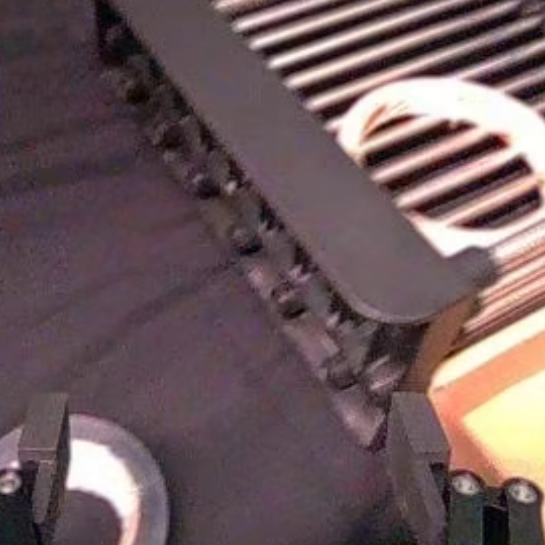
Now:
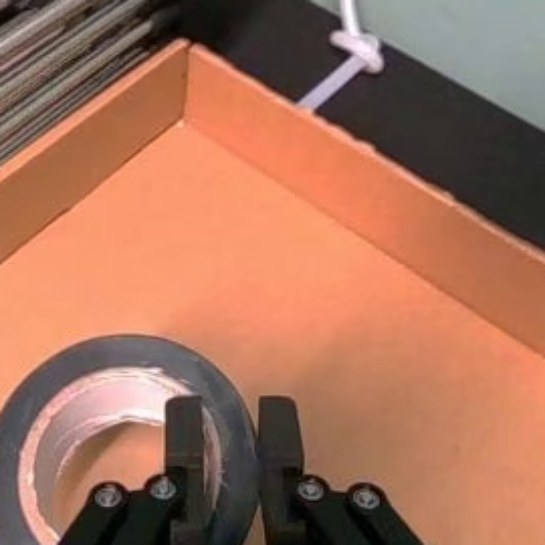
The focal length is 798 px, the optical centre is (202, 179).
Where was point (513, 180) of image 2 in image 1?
out of view
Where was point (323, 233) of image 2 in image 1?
out of view
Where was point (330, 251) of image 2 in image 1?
out of view
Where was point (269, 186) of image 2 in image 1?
out of view
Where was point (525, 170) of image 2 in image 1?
out of view
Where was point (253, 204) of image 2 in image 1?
out of view
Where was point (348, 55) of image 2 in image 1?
out of view
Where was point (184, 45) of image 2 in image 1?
out of view
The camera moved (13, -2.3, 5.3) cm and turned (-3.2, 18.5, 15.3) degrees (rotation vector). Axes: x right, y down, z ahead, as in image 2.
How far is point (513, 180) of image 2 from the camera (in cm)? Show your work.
Same point in image 1: out of view, so can't triangulate
Estimated depth ≈ 32.0 cm
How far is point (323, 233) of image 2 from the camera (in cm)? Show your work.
Same point in image 1: out of view, so can't triangulate
Estimated depth ≈ 29.5 cm
